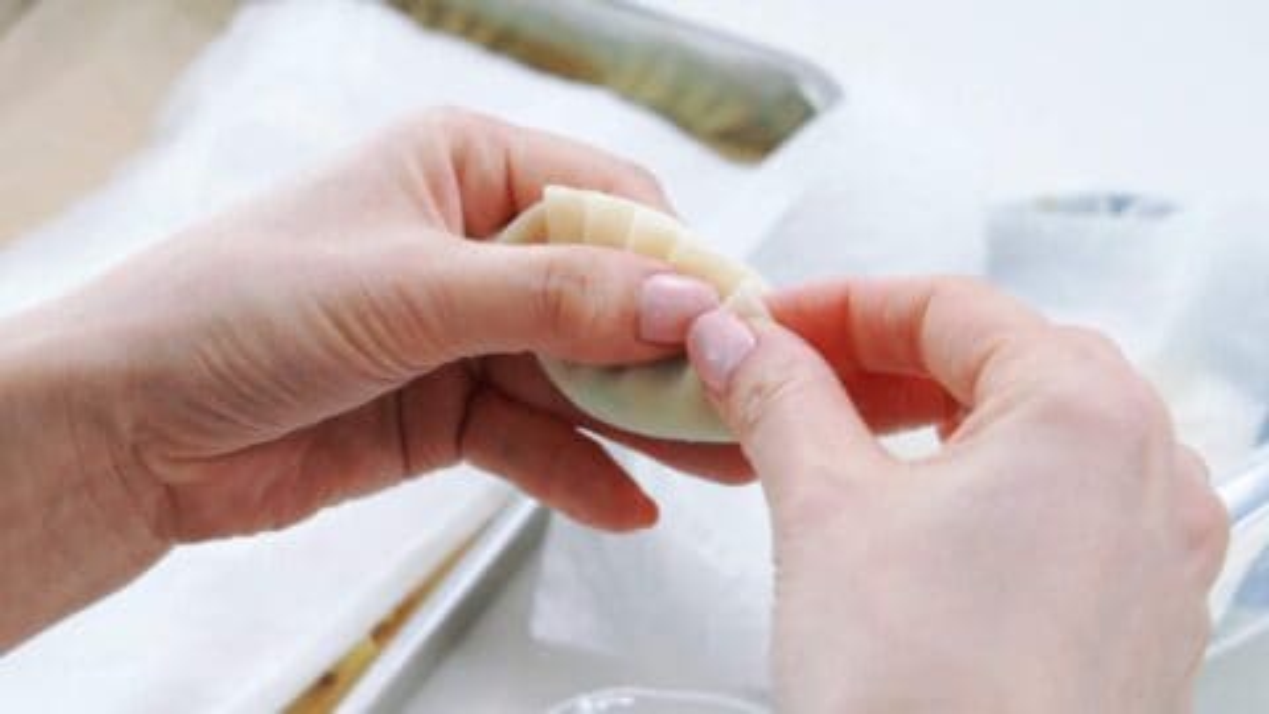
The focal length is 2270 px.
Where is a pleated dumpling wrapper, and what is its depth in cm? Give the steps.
Position in the image: (651, 382)
Endpoints: (590, 191), (688, 440)
Apparent size = sqrt((688 - 590)**2 + (440 - 191)**2) = 268 px
Real size ~ 5.2 cm
Depth = focal length * real size / apparent size = 2270 * 5.2 / 268 = 44.0 cm
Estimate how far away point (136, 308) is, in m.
0.439
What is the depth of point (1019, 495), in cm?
35.9
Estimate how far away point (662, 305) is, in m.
0.423
